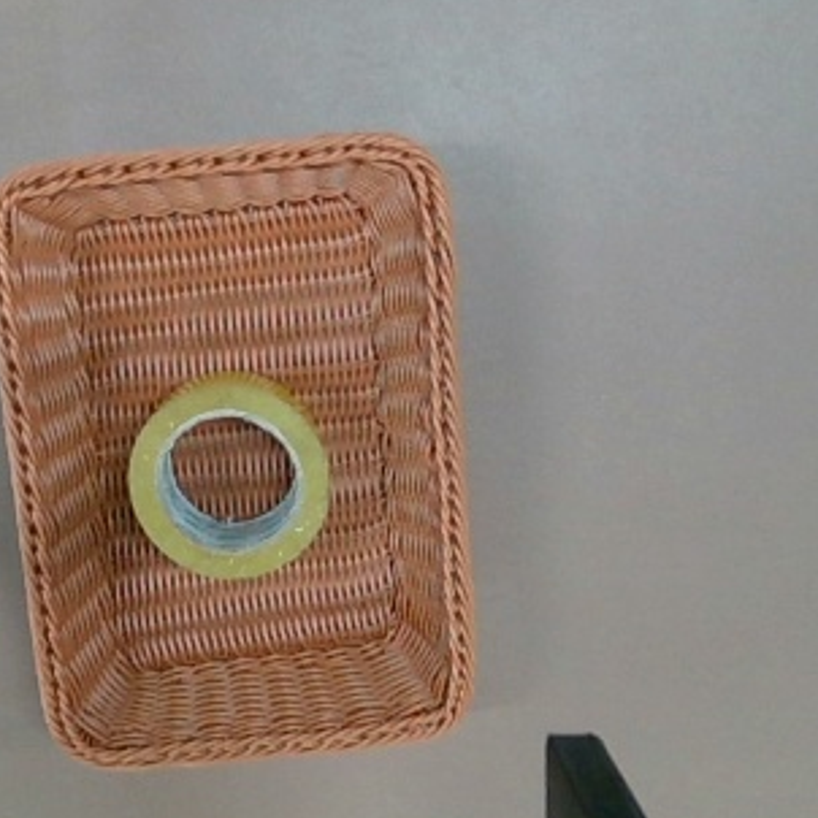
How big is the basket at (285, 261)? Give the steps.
True size ≈ 33.9 cm
Opposite edges: (208, 149), (263, 754)
Apparent size = √((263 − 208)² + (754 − 149)²) = 607 px
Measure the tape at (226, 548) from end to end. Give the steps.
True size ≈ 11.4 cm
Opposite edges: (183, 388), (273, 567)
Apparent size = √((273 − 183)² + (567 − 388)²) = 200 px
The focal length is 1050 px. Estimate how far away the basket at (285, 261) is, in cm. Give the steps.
Depth = focal length × true size / apparent size = 1050 × 33.9 / 607 = 58.6 cm
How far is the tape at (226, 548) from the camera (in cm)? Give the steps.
Depth = focal length × true size / apparent size = 1050 × 11.4 / 200 = 59.9 cm
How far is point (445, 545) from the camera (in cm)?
58.3
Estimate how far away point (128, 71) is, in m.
0.591
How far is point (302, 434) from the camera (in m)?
0.589
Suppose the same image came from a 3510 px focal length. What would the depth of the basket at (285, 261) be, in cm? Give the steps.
Depth = focal length × true size / apparent size = 3510 × 33.9 / 607 = 196.0 cm
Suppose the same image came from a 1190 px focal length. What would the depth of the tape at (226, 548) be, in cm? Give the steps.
Depth = focal length × true size / apparent size = 1190 × 11.4 / 200 = 67.8 cm
